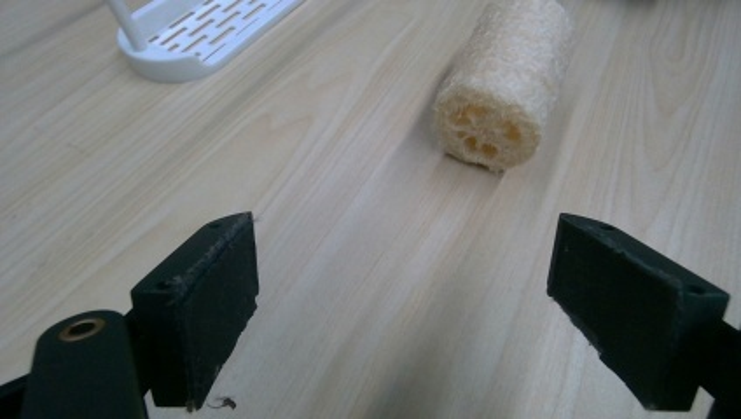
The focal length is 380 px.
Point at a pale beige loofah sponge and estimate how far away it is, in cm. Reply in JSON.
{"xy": [495, 100], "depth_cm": 14.6}
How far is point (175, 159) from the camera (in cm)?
19.0
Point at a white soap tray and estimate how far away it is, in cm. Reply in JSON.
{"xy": [184, 37], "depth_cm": 24.2}
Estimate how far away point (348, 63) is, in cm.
22.9
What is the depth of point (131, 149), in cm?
19.4
